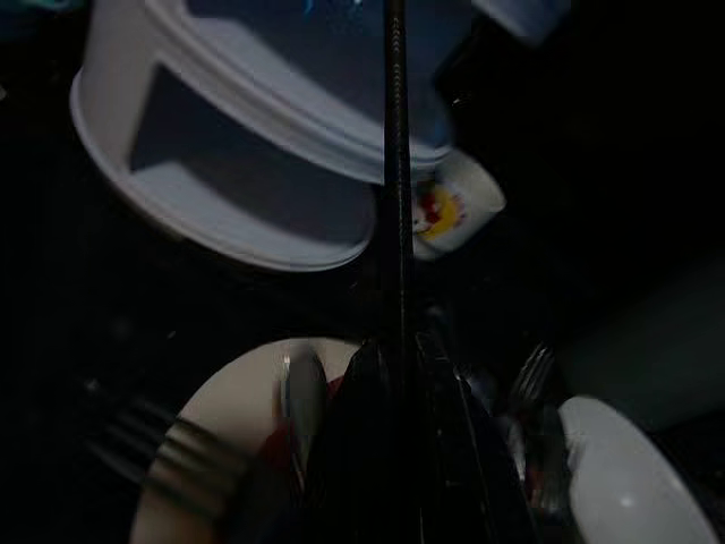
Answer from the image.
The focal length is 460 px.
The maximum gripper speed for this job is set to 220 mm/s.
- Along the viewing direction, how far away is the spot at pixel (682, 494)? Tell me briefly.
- Estimated at 0.343 metres.
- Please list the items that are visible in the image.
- A white tiered rack, a white cup with a red and yellow design, forks, other cutlery, a pale plate and a white dish are visible.
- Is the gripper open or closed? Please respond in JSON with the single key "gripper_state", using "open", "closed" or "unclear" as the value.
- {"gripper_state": "unclear"}
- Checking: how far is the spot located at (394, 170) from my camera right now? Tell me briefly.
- I'd say 0.111 metres.
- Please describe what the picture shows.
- The picture shows a dimly lit, blurry view of a dark surface holding a white tiered rack, a white cup with a colourful design, forks and other cutlery, and pale dishes, with a dark gripper in the foreground.
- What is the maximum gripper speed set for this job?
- 220 mm/s.
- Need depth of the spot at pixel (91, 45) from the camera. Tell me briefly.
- 0.237 metres.
